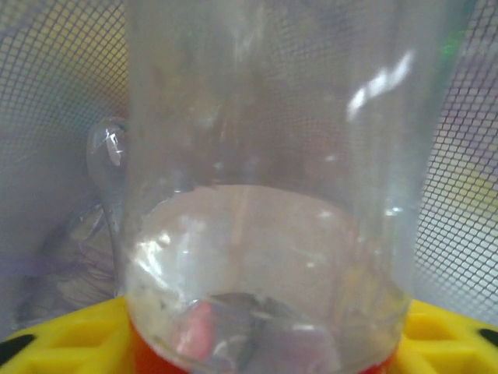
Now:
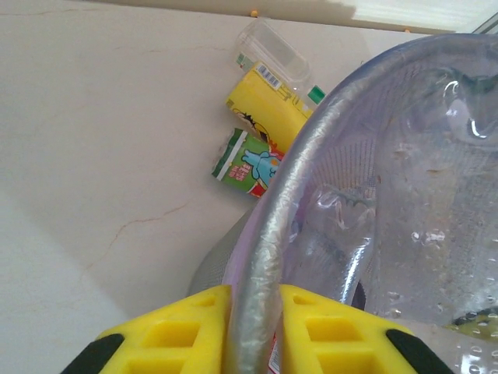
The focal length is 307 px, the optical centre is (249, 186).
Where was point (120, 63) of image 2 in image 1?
out of view
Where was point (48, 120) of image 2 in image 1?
out of view
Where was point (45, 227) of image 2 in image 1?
out of view
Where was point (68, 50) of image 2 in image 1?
out of view
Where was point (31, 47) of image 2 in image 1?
out of view
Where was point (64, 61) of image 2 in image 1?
out of view
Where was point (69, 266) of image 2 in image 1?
out of view
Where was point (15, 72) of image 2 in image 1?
out of view
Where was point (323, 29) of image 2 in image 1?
out of view
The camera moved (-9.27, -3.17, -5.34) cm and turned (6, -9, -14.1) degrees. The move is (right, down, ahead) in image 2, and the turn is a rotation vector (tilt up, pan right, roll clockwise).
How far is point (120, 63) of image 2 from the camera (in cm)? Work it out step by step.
Match in image 1: out of view, so can't triangulate
Depth by eye: about 37.4 cm
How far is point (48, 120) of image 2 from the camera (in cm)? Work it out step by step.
Match in image 1: out of view, so can't triangulate
Depth by eye: about 32.7 cm
